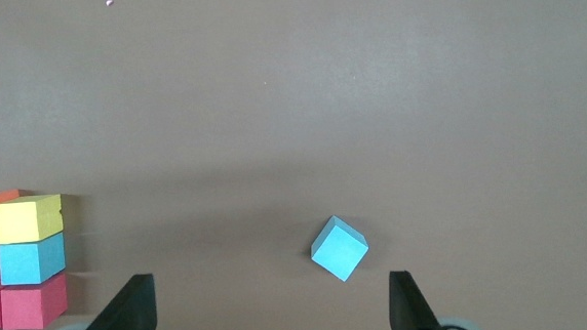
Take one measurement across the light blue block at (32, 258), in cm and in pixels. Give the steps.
Physical size: about 6.0 cm
Opposite edges: (29, 243), (37, 283)
Size in the image = sqrt((37 - 29)^2 + (283 - 243)^2) = 41 px
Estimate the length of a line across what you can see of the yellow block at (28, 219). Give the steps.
Physical size: about 6.4 cm
Opposite edges: (26, 197), (30, 241)
Size in the image = sqrt((30 - 26)^2 + (241 - 197)^2) = 44 px
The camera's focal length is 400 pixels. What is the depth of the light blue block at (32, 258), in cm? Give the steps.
Distance = focal length * physical size / size in the image = 400 * 6.0 / 41 = 58.5 cm
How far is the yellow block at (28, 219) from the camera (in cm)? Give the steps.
Distance = focal length * physical size / size in the image = 400 * 6.4 / 44 = 58.2 cm
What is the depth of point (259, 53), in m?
0.61
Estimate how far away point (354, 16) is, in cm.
60.2
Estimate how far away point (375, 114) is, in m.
0.61
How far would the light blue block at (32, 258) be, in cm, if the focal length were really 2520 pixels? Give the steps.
Distance = focal length * physical size / size in the image = 2520 * 6.0 / 41 = 368.8 cm
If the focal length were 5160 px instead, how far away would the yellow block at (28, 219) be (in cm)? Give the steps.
Distance = focal length * physical size / size in the image = 5160 * 6.4 / 44 = 750.5 cm
